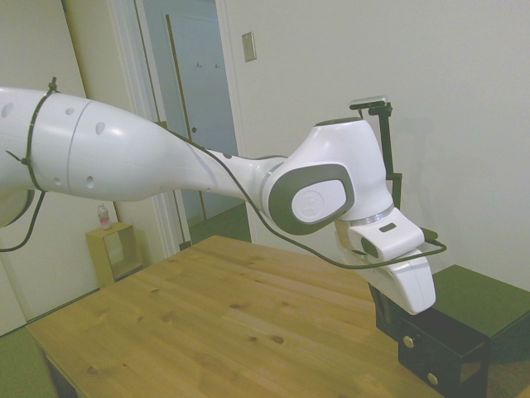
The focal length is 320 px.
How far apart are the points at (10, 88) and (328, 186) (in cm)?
35.2
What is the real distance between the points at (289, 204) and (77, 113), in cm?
24.3
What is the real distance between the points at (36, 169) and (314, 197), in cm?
29.4
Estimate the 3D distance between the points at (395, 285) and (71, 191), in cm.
40.2
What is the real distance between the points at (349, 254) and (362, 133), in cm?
21.5
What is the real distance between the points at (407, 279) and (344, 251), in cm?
16.6
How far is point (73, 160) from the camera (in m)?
0.32
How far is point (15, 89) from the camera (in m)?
0.33
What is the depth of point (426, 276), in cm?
39.5
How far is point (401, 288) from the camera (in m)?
0.40
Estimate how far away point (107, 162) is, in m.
0.33
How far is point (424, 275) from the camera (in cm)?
39.4
